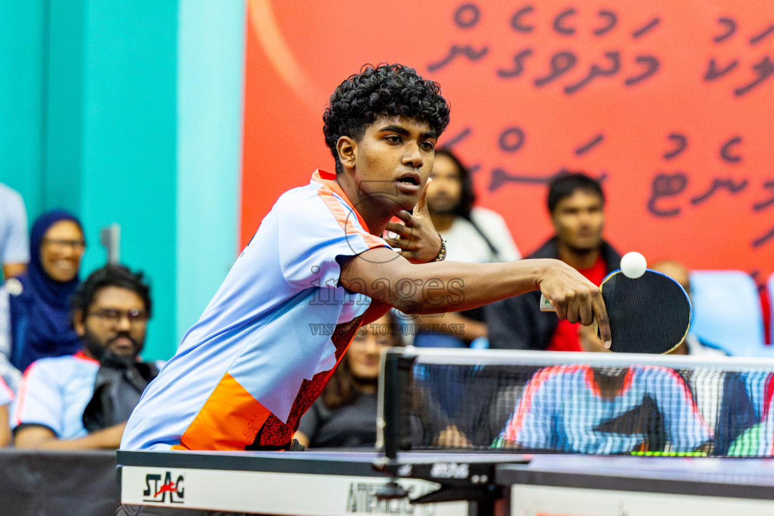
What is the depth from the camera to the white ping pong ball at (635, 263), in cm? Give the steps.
Edge pixels: (633, 251), (633, 278)
True size parallel to the image plane ≈ 6.5 cm
Size in pixels = 278 - 251 = 27 px
Focal length ≈ 1770 px
Depth = focal length * true size / size in pixels = 1770 * 6.5 / 27 = 426.1 cm
